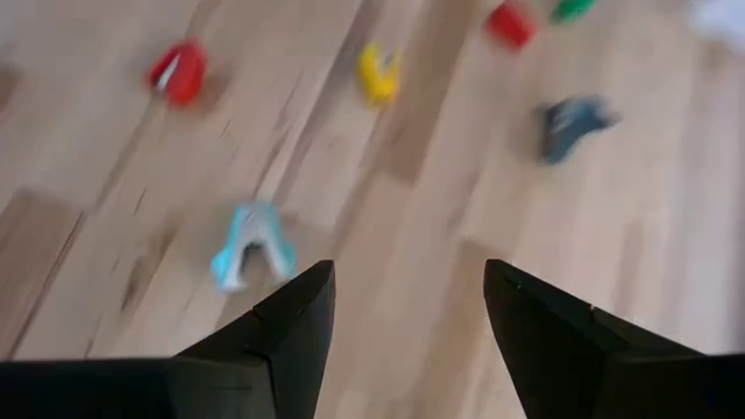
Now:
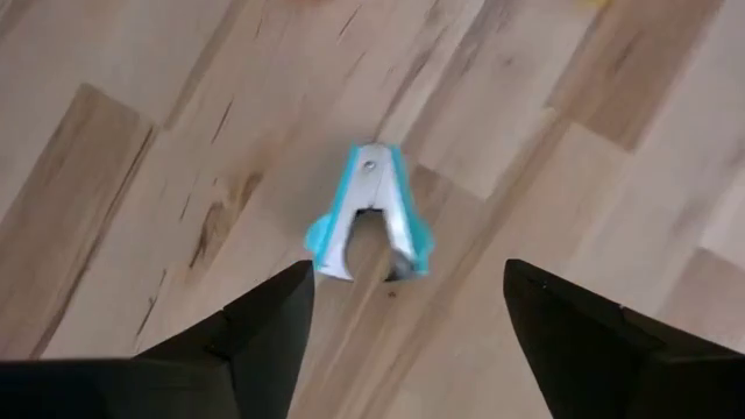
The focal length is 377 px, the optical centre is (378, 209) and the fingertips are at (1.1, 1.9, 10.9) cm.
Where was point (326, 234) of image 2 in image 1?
[225, 265]
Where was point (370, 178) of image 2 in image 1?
[252, 224]
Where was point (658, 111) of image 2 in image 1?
[424, 160]
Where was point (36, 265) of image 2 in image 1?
out of view
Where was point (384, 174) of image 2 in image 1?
[262, 220]
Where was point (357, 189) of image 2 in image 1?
[244, 232]
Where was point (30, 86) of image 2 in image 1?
out of view
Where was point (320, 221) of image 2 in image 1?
[219, 257]
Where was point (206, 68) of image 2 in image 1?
[124, 166]
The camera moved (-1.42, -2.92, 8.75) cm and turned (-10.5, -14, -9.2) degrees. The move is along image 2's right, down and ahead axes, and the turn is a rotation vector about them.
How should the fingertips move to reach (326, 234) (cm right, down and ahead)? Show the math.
Same point in image 1: (225, 265)
Lens distortion: small
With the camera's turn undone = (225, 265) rotated by (10.5, 14, 9.2) degrees = (324, 178)
Parallax in y = 178 - 234 = -56 px
Pixels from centre = 178 - 209 = -31 px
Depth = (focal length * move down - pixels from centre * move ahead) / parallax = (377 * (-2.92) - (-31) * 8.75) / (-56) = (-1100.84 - (-271.25)) / (-56) = -829.59 / (-56) = 14.8 cm
Right of the camera = (x - centre x) * depth / focal length = (326 - 378) * 14.8 / 377 = -2.0 cm
Down from the camera = (y - centre y) * depth / focal length = (234 - 209) * 14.8 / 377 = 1.0 cm
Offset = (right, down, depth) - fingertips = (-2.0, 1.0, 14.8) - (1.1, 1.9, 10.9) = (-3.1, -0.9, 3.9) cm
Between the fingers? no
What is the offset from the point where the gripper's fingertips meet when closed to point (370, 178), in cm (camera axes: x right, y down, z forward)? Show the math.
Same point in image 1: (252, 224)
Lens distortion: small
With the camera's turn undone = (252, 224) rotated by (10.5, 14, 9.2) degrees = (352, 143)
Parallax in y = 143 - 178 = -35 px
Pixels from centre = 143 - 209 = -66 px
Depth = (focal length * move down - pixels from centre * move ahead) / parallax = (377 * (-2.92) - (-66) * 8.75) / (-35) = (-1100.84 - (-577.5)) / (-35) = -523.34 / (-35) = 15.0 cm
Right of the camera = (x - centre x) * depth / focal length = (370 - 378) * 15.0 / 377 = -0.3 cm
Down from the camera = (y - centre y) * depth / focal length = (178 - 209) * 15.0 / 377 = -1.2 cm
Offset = (right, down, depth) - fingertips = (-0.3, -1.2, 15.0) - (1.1, 1.9, 10.9) = (-1.4, -3.1, 4.1) cm
Between the fingers? no
